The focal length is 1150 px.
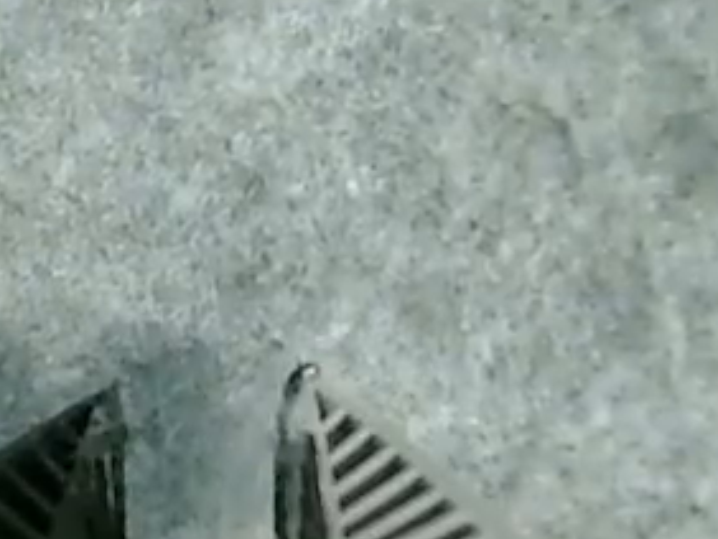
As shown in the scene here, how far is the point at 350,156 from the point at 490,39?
0.021m

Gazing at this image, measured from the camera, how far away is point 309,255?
0.138 m

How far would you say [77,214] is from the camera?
0.456ft

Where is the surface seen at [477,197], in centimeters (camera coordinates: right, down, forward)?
(1.3, -0.8, 13.6)

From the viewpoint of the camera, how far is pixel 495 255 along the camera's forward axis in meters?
0.136

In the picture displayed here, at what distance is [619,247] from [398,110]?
0.029 metres

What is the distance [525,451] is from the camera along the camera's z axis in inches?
5.43

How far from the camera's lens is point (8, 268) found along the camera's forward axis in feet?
0.460

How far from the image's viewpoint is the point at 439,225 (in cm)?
13.7

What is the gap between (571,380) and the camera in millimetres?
137

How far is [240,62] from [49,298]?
38 mm

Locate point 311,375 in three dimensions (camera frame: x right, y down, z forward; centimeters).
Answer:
(-0.5, 1.2, 13.4)

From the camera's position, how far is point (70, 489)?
11.2cm

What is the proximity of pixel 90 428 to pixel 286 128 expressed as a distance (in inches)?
1.68

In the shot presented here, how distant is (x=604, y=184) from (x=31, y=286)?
0.069 metres

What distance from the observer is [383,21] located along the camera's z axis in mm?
135

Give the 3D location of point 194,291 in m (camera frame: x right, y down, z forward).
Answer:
(-0.020, 0.003, 0.139)
